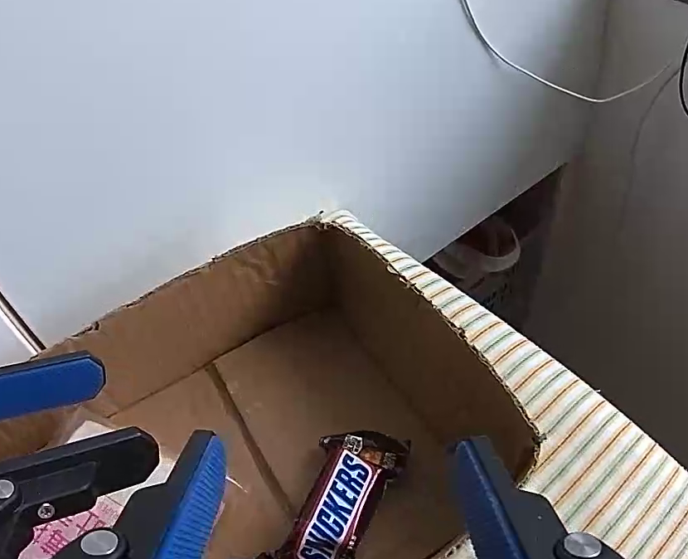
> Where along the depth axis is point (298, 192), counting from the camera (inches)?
Somewhere near 13.6 in.
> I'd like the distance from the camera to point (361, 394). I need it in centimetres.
About 25.3 cm from the camera.
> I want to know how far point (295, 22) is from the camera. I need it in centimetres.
About 26.8 cm from the camera.
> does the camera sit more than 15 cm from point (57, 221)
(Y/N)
Y.
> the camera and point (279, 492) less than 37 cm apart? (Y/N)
Y.
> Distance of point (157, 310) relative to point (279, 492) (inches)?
It comes to 4.2 in.
